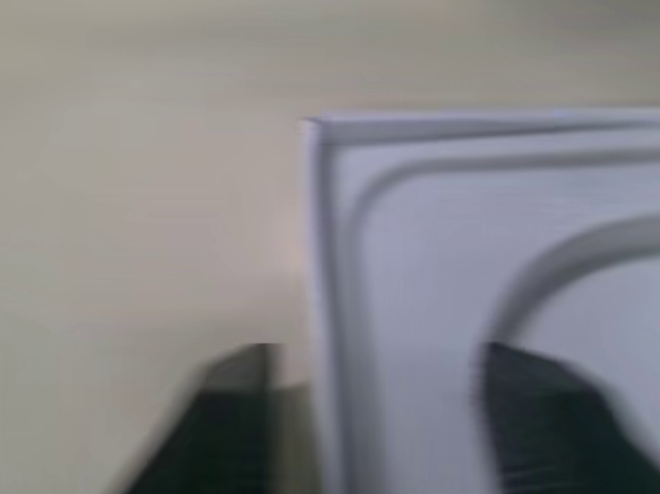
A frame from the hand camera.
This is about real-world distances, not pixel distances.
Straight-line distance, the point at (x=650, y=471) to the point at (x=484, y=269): 4.7 centimeters.
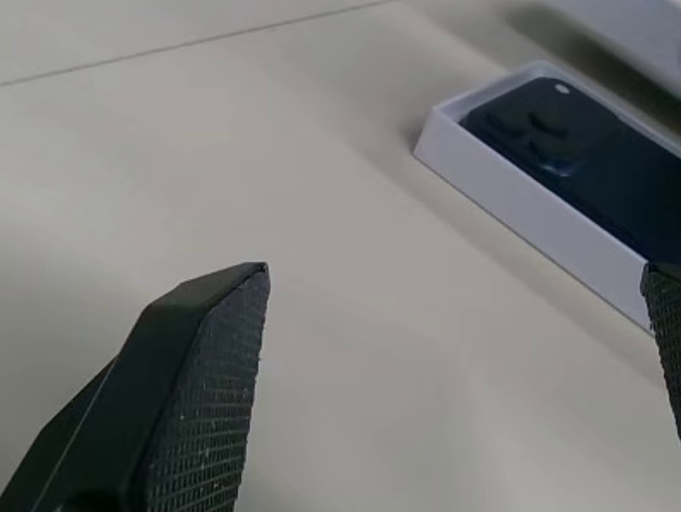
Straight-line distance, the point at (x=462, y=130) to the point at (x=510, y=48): 13.7 centimeters.
